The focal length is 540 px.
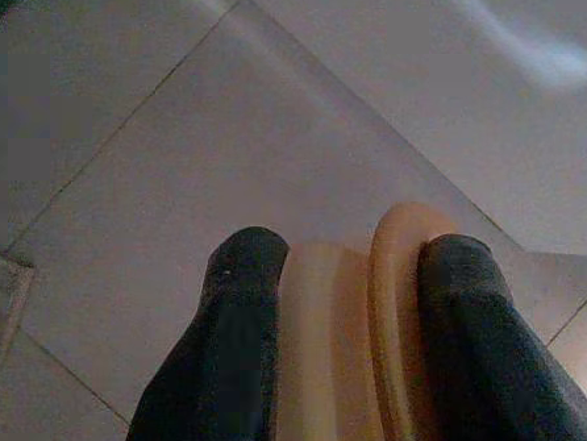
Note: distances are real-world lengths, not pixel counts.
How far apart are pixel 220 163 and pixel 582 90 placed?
464mm

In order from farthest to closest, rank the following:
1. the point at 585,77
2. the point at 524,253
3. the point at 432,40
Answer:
the point at 524,253 → the point at 432,40 → the point at 585,77

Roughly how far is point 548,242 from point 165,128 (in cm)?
48.4

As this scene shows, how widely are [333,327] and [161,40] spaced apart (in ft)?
2.281

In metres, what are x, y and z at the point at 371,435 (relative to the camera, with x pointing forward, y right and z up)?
(0.067, 0.010, -0.028)

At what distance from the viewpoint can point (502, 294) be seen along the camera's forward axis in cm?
7.6

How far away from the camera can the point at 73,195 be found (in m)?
0.698

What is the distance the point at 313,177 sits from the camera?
68.6 centimetres

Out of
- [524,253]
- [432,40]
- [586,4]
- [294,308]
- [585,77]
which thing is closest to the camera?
[294,308]

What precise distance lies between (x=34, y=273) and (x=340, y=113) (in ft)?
1.448

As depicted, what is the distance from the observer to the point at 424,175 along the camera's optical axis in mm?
681

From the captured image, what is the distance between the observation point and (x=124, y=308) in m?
0.689

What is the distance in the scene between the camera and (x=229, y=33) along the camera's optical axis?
70.1 centimetres

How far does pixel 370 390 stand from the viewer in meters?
0.072

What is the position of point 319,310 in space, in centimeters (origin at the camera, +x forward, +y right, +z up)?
(8.2, 0.4, -1.4)

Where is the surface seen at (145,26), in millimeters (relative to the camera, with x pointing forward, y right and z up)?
(706, -191, 250)

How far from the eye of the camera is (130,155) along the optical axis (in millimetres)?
699

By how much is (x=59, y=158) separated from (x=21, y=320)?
21.4cm

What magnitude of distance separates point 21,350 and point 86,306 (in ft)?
0.331

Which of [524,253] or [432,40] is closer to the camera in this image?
[432,40]

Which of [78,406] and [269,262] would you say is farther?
[78,406]

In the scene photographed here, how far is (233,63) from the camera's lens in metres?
0.699
